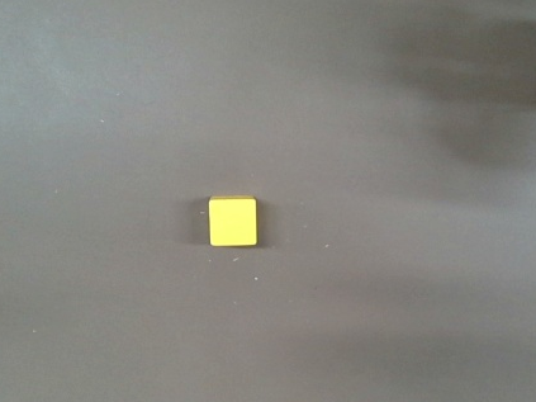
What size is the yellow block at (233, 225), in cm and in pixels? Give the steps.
Real size: about 5.2 cm
Opposite edges: (233, 197), (233, 245)
Size in pixels = 245 - 197 = 48 px
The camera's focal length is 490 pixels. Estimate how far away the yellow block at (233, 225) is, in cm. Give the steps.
Distance = focal length * real size / size in pixels = 490 * 5.2 / 48 = 53.1 cm
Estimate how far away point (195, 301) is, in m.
0.586
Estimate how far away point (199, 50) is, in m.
0.533
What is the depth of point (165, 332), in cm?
59.2
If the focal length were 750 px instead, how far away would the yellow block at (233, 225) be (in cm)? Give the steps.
Distance = focal length * real size / size in pixels = 750 * 5.2 / 48 = 81.2 cm
